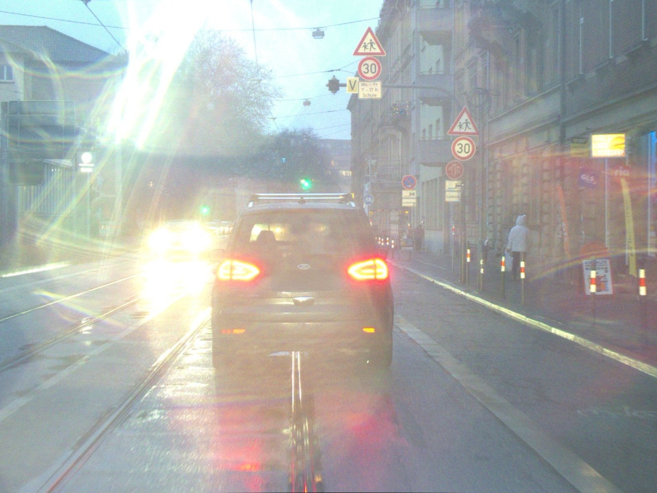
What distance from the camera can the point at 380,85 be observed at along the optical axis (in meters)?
35.2

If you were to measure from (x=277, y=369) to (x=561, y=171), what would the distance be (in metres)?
25.0

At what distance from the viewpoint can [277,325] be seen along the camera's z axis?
13121 mm

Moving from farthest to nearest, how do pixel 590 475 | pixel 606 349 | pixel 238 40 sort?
1. pixel 238 40
2. pixel 606 349
3. pixel 590 475

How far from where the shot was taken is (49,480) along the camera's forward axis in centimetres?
804

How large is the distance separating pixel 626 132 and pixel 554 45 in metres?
11.5

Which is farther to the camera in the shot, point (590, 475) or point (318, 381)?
point (318, 381)

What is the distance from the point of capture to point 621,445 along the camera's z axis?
10029 millimetres

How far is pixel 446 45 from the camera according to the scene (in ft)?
115

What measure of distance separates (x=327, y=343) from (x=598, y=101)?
2064 centimetres

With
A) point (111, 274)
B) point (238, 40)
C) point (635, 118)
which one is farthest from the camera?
point (238, 40)

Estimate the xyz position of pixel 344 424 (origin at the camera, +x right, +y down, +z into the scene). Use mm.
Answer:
(151, 1655, 13168)

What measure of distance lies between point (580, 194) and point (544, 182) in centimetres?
567

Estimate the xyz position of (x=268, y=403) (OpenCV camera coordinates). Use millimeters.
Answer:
(-553, 1424, 12888)

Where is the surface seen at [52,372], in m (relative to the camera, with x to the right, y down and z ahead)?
(-2.69, 1.23, 13.74)

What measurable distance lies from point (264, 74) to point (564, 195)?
8.55 meters

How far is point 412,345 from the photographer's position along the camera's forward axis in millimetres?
13135

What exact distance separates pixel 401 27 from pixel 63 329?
18.0 meters

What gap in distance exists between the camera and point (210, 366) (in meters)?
13.2

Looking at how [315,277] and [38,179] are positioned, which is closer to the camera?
[315,277]

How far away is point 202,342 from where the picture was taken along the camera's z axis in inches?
517

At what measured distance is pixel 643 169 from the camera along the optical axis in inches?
1100
